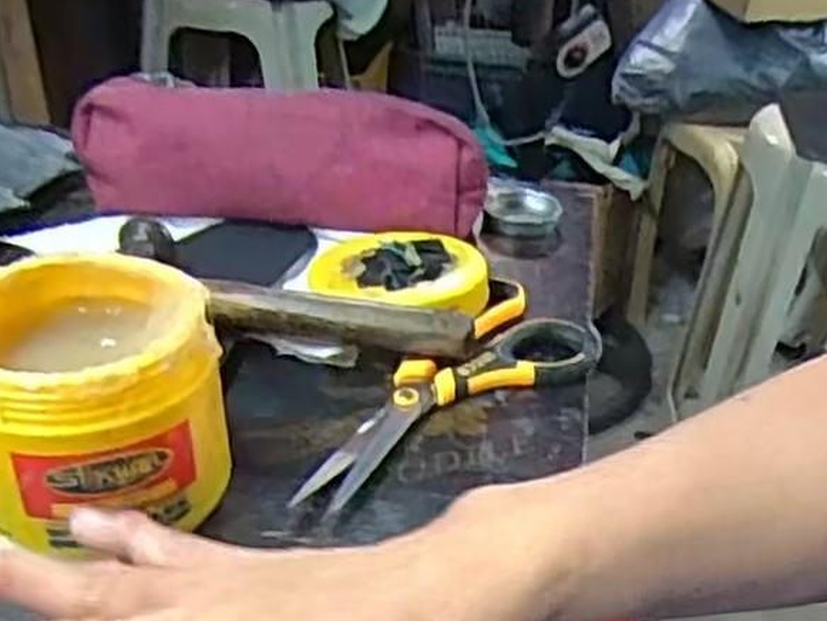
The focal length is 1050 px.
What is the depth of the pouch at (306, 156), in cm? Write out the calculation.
Edge pixels: (71, 138), (488, 170)
Physical span ≈ 24.3 cm
Apparent span = √((488 - 71)² + (170 - 138)²) = 418 px
Depth = focal length · physical span / apparent span = 1050 · 24.3 / 418 = 61.0 cm
